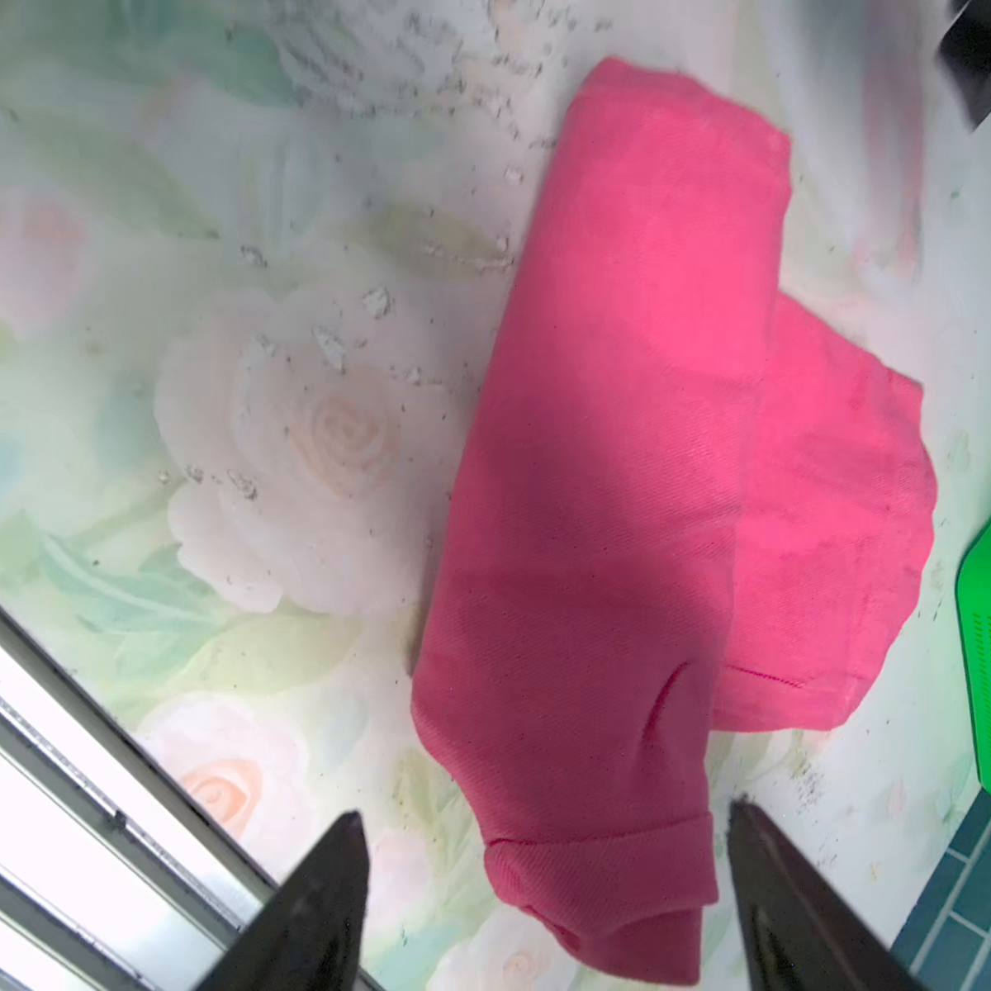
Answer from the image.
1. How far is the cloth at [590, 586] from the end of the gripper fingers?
114 millimetres.
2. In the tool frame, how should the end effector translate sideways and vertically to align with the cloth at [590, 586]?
21 millimetres to the right; 28 millimetres down.
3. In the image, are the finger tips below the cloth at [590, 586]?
Yes.
